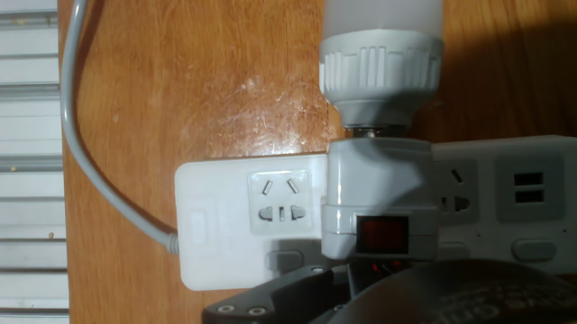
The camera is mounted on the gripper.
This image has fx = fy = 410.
Measured in 3D, the distance from the socket at (281, 200) to the white bulb holder at (379, 207) is 8 centimeters.
The depth offset of the socket at (281, 200) relative to the white bulb holder at (379, 207) is 7 centimeters.
From where the picture was taken, the red switch at (379, 235) is about 15 centimeters away.
The red switch at (379, 235) and point (550, 187) sit about 11 centimeters from each other.
Looking through the camera, point (294, 222) is about 22 centimeters away.
Taking depth into account, point (31, 73) and point (294, 222) are 19 centimeters apart.
